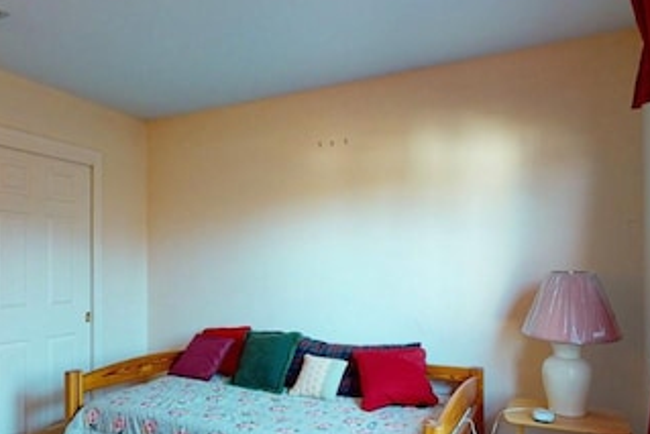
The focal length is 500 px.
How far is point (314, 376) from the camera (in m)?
2.86
